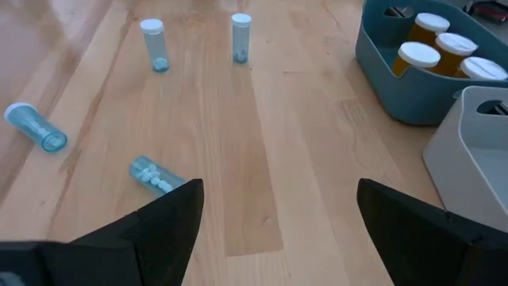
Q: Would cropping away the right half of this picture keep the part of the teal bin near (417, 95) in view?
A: no
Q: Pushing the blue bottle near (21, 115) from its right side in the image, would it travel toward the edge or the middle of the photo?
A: the edge
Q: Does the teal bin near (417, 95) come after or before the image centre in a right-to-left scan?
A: before
